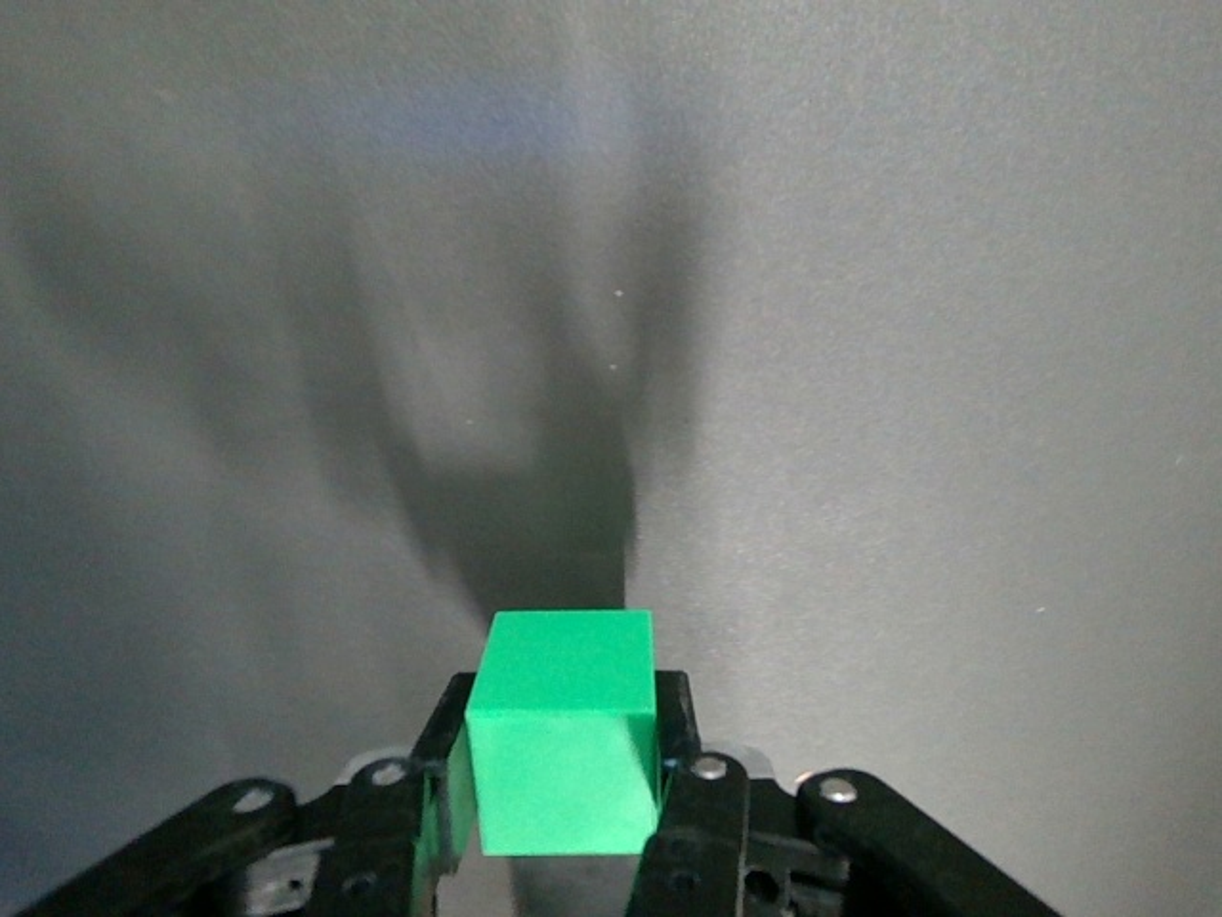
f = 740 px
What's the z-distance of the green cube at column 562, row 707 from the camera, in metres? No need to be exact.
approximately 0.14 metres

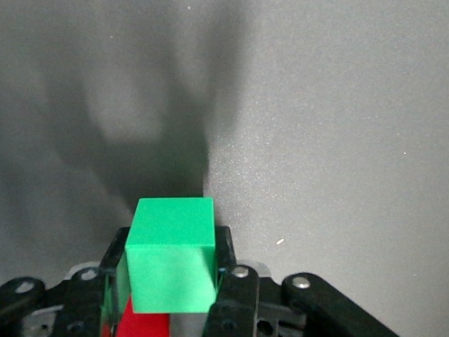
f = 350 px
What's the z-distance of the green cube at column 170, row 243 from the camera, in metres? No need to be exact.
approximately 0.13 metres

